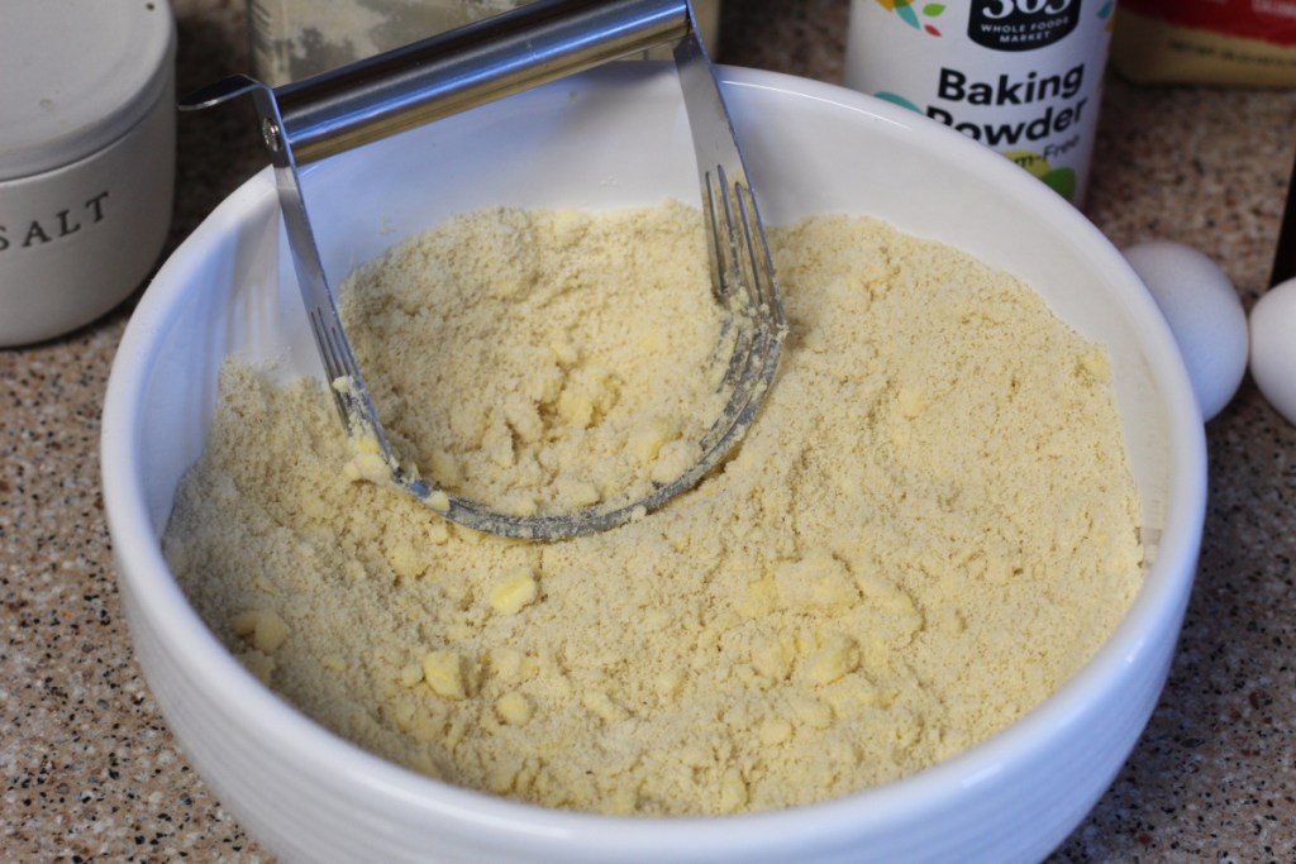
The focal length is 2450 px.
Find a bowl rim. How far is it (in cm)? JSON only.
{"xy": [638, 829], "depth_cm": 50.8}
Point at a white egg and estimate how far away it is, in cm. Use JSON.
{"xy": [1197, 318], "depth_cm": 67.9}
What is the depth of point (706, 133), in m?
0.67
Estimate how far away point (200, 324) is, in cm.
62.5
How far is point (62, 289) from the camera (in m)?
0.71
